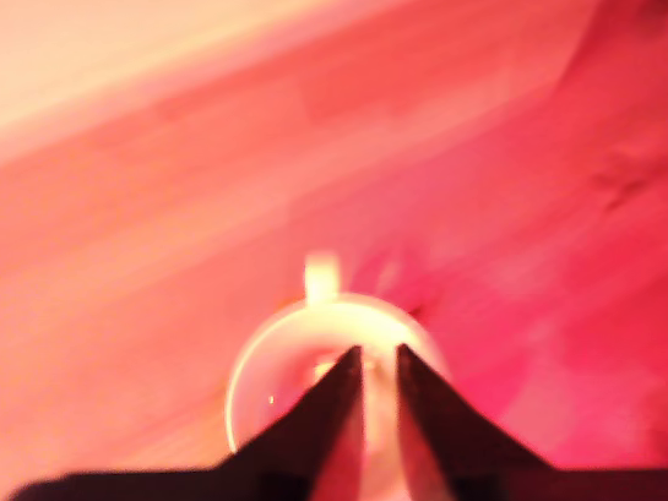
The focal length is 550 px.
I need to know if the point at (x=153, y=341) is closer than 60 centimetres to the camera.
Yes.

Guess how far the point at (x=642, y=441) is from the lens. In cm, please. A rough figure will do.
About 27 centimetres from the camera.

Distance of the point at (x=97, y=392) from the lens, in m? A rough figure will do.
I'd estimate 0.29 metres.

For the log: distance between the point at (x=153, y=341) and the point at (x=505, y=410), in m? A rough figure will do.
~0.19 metres

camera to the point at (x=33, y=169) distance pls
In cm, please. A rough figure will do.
Approximately 34 centimetres.

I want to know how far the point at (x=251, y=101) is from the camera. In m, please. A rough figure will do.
Its depth is about 0.35 metres.

